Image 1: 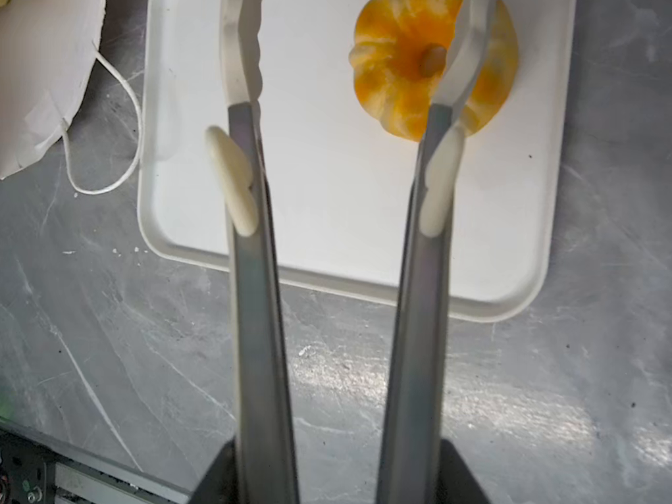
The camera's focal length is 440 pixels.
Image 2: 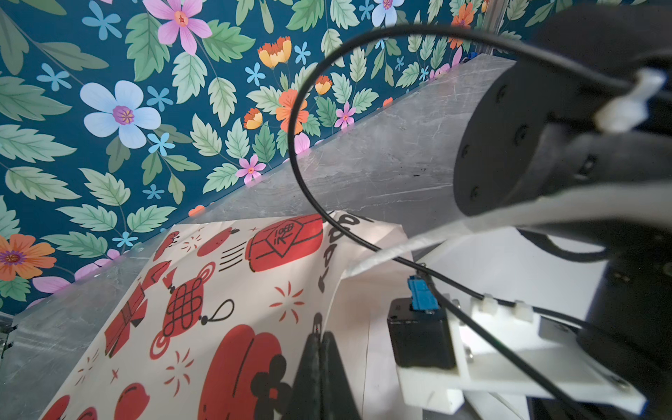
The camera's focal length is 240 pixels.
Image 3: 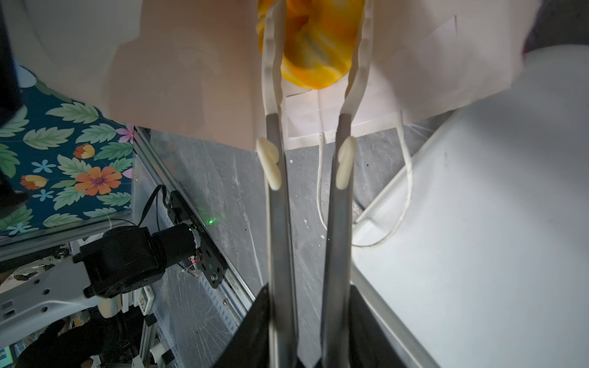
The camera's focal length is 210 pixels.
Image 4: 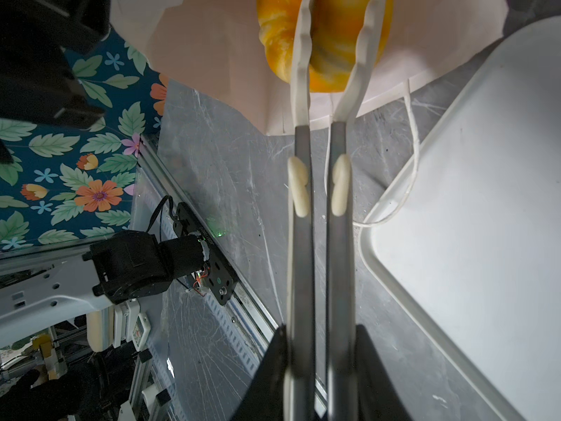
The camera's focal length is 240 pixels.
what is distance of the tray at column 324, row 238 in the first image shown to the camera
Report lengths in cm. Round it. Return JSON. {"estimate_cm": 30}
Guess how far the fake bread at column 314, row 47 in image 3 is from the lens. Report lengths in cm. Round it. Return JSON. {"estimate_cm": 14}
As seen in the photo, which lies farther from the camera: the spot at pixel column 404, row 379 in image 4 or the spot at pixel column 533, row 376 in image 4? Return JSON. {"estimate": "spot at pixel column 404, row 379 in image 4"}
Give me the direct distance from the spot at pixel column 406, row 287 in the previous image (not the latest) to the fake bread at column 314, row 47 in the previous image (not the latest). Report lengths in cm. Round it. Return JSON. {"estimate_cm": 20}
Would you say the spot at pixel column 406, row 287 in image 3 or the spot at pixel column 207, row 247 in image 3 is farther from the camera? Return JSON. {"estimate": "spot at pixel column 207, row 247 in image 3"}
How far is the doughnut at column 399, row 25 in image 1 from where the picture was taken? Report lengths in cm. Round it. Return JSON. {"estimate_cm": 23}
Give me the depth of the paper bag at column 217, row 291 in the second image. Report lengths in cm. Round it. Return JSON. {"estimate_cm": 18}
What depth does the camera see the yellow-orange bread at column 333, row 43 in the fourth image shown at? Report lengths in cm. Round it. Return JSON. {"estimate_cm": 12}
